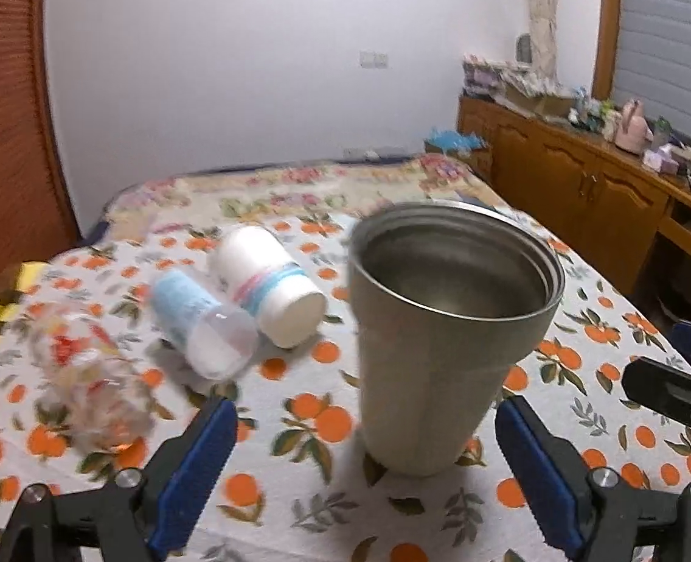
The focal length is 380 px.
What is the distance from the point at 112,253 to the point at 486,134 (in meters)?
2.07

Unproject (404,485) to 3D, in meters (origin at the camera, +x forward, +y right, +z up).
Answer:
(0.188, 0.033, -0.116)

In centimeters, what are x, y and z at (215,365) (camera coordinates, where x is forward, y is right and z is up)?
(23.8, -8.9, -5.6)

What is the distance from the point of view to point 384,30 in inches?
71.99

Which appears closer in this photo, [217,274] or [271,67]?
[217,274]

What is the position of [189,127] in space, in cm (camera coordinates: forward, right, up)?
(188.1, -89.9, 88.0)

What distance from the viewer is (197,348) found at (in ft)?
0.73

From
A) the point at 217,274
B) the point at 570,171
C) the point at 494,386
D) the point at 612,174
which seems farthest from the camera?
the point at 570,171

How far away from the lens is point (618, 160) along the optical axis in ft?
3.66

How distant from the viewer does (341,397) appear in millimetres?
241

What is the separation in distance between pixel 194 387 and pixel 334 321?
124 millimetres

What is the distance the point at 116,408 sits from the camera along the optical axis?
184 millimetres

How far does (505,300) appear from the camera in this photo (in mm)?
168

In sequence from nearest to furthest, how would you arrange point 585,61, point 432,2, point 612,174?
point 612,174, point 585,61, point 432,2

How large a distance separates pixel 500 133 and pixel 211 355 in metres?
2.05

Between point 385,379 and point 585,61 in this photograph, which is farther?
point 585,61

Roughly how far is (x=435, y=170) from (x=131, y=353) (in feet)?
4.39

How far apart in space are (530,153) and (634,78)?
0.79 metres

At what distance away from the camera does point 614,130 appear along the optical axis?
128.6 centimetres

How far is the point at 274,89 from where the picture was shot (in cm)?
189.8

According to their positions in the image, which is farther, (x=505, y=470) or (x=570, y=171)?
(x=570, y=171)

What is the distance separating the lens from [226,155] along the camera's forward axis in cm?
204.3

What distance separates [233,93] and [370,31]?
33.85 inches
